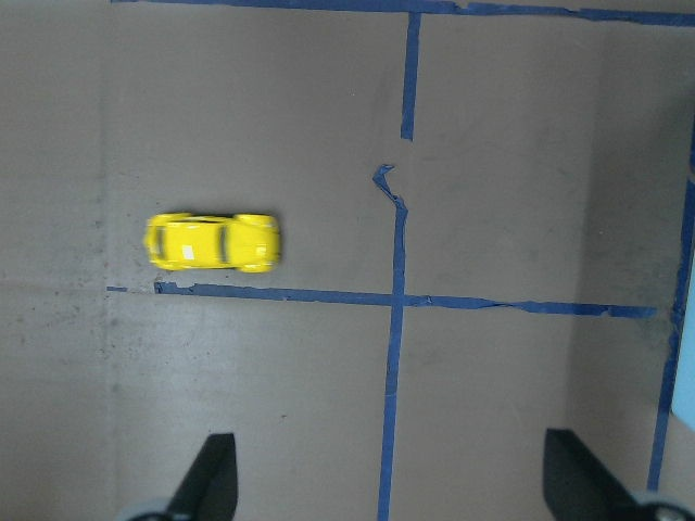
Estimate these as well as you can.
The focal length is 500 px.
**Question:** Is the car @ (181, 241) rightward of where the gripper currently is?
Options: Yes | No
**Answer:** No

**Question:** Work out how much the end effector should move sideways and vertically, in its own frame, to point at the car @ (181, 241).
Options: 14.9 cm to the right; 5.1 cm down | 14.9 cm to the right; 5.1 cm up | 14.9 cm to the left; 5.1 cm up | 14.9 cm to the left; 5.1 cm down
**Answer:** 14.9 cm to the left; 5.1 cm up

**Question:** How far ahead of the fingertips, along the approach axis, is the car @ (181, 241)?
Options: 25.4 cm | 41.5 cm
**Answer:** 25.4 cm

